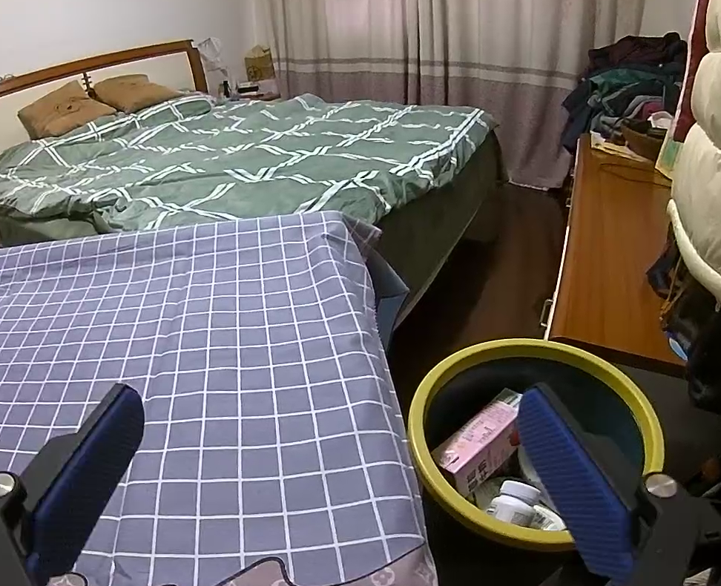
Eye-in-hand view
Tell me the distance from the viewpoint to the surface at [518, 462]. (in metres) Tell me briefly.
Approximately 0.44 meters.

Tell me the distance from the viewpoint to the surface at [166, 3]. (in metres) Tell me briefly.
Approximately 2.46 meters.

Tell me the distance from the viewpoint to the surface at [214, 22]. (in metres) Tell me briefly.
Approximately 2.88 meters.

